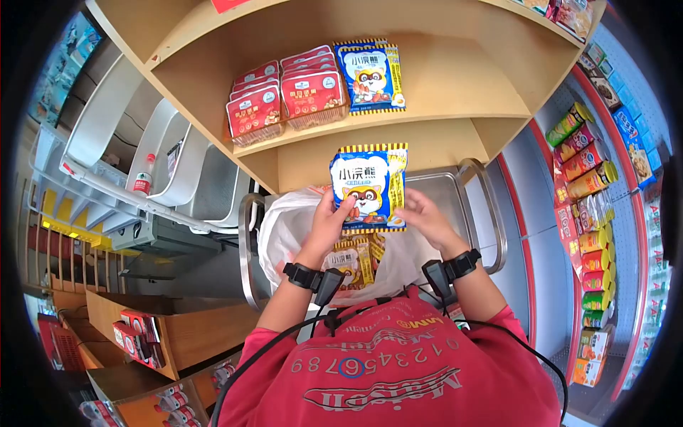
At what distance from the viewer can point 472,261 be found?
1.029 feet

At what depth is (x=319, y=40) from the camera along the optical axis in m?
0.535

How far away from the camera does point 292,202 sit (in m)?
0.484

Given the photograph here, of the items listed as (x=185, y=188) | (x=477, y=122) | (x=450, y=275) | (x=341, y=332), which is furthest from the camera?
(x=477, y=122)

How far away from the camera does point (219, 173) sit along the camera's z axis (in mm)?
823

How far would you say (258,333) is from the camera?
0.936 ft

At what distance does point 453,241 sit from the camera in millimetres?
332

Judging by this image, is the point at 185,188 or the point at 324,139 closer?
the point at 185,188

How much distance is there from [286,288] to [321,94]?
0.395 metres

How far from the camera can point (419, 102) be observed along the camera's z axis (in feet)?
1.474

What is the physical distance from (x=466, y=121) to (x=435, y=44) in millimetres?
359

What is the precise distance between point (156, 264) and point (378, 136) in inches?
63.28

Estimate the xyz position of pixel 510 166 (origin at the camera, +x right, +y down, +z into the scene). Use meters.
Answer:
(0.783, -0.206, 0.807)

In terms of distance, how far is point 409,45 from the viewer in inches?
20.74

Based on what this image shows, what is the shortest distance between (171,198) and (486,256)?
4.912 ft

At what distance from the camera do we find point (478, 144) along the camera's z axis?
0.741 meters

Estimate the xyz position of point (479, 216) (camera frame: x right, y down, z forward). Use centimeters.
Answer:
(81.8, 4.4, 116.5)

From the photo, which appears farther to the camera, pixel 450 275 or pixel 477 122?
pixel 477 122

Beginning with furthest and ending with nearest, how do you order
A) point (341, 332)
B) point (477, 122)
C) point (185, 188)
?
1. point (477, 122)
2. point (185, 188)
3. point (341, 332)

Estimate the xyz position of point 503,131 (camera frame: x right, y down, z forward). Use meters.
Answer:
(0.662, -0.331, 0.700)

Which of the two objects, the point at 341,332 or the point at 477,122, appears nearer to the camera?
the point at 341,332

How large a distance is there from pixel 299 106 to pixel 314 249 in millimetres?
297

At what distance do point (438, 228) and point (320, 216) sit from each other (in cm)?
19.6
